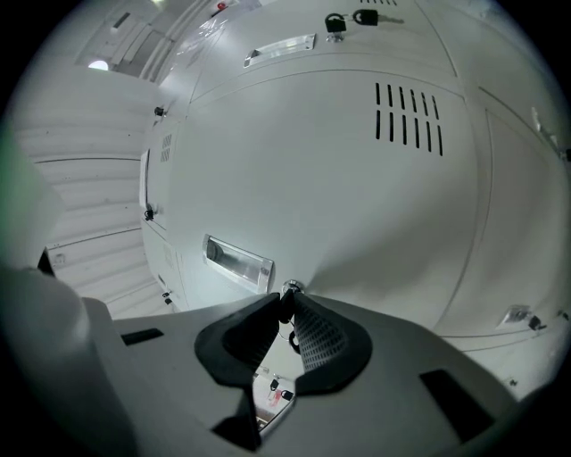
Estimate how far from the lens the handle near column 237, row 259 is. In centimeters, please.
16.2 cm

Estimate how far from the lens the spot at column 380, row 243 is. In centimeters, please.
10.0 cm

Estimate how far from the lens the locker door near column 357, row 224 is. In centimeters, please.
10.6 cm

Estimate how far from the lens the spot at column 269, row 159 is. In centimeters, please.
12.8 cm

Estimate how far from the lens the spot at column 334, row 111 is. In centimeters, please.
9.5 cm

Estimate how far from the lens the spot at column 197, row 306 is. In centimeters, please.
27.9 cm

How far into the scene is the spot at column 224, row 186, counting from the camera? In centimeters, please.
16.0 cm

